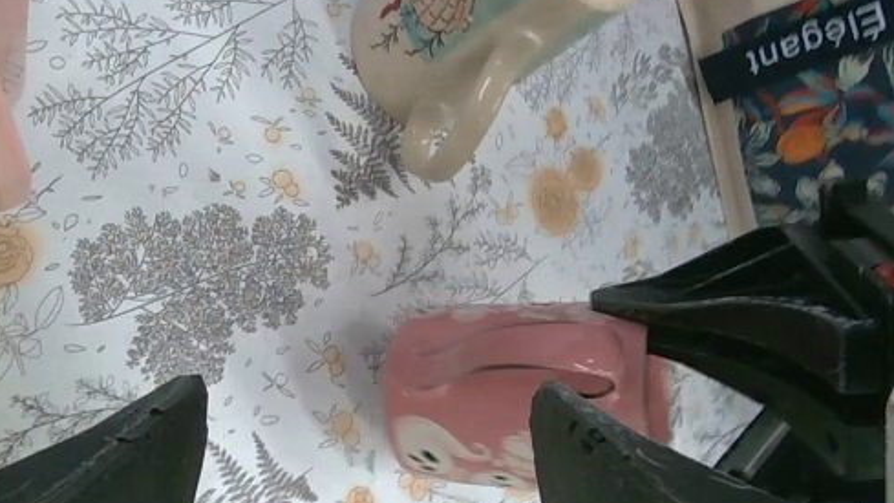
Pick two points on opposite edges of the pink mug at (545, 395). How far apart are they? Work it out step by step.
True size ≈ 11.7 cm
Edges: (386, 399), (668, 393)
Apparent size = sqrt((668 - 386)^2 + (399 - 393)^2) = 282 px
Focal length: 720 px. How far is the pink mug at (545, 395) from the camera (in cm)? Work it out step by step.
Depth = focal length * true size / apparent size = 720 * 11.7 / 282 = 29.9 cm
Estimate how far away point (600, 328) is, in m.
0.263
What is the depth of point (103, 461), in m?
0.095
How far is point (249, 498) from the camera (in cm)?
34.8
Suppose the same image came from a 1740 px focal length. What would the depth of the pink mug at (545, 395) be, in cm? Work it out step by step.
Depth = focal length * true size / apparent size = 1740 * 11.7 / 282 = 72.2 cm
